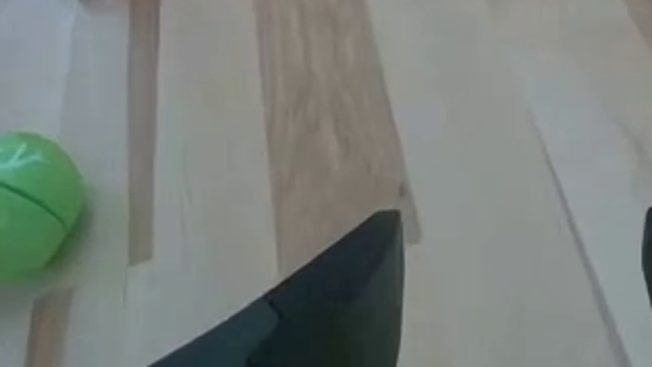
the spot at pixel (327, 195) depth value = 22.2 cm.
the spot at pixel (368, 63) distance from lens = 24.3 cm.
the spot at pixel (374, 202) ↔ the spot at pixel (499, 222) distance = 4.1 cm.
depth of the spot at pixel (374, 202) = 21.4 cm.
